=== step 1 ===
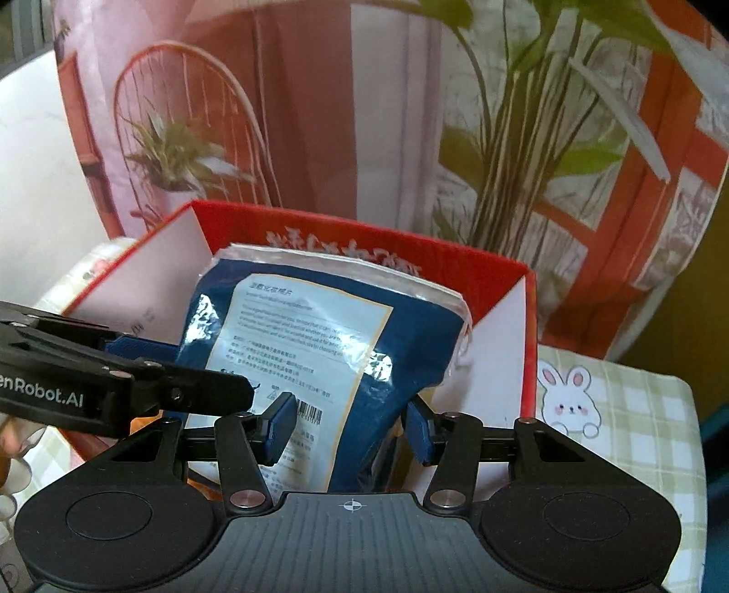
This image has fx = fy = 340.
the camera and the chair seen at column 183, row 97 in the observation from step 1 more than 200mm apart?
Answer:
yep
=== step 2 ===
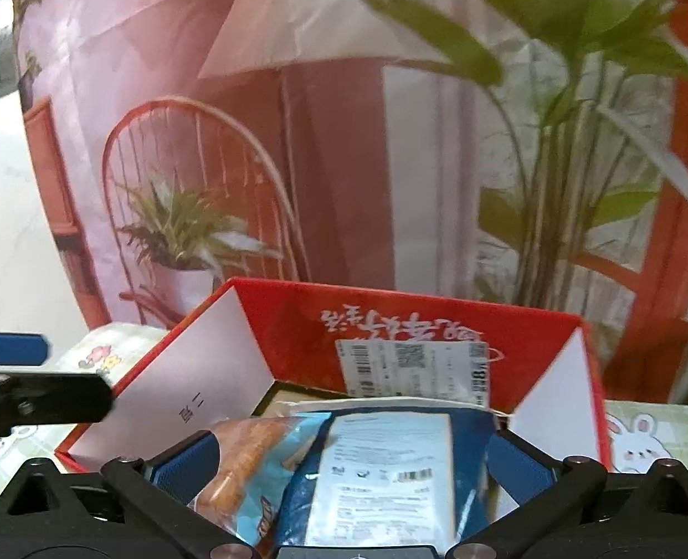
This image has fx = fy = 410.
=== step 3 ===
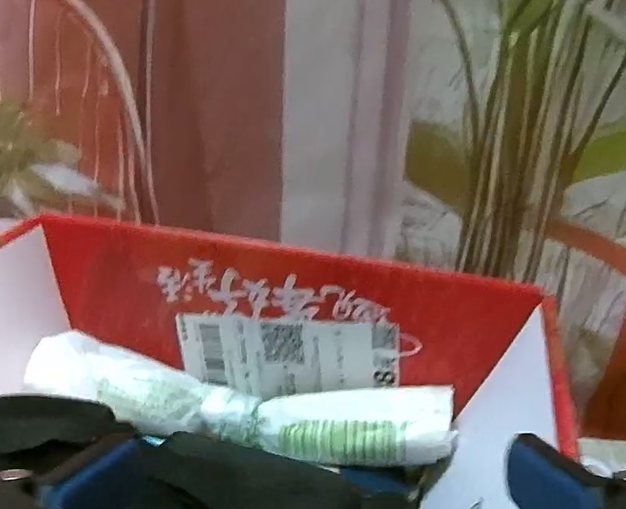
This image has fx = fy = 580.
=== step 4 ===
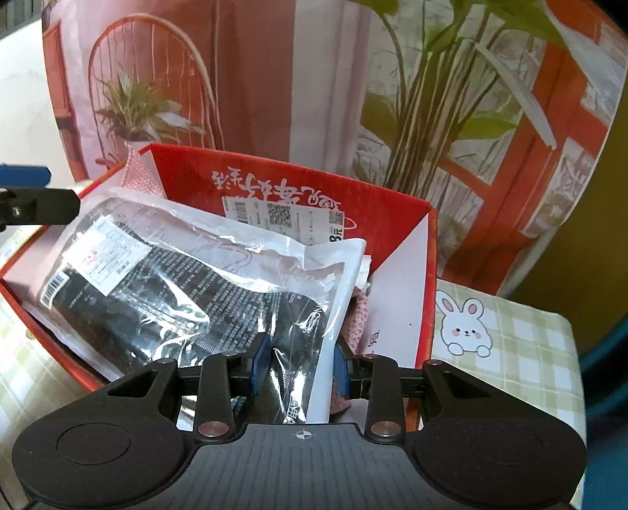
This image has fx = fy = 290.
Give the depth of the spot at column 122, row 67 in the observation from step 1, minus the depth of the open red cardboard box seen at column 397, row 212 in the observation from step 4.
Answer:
122mm
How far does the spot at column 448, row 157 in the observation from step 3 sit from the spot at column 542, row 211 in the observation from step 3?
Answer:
80mm
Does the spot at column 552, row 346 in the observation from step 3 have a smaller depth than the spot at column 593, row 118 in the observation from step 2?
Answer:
yep
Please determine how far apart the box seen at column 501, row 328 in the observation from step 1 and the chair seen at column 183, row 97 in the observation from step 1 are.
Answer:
470mm
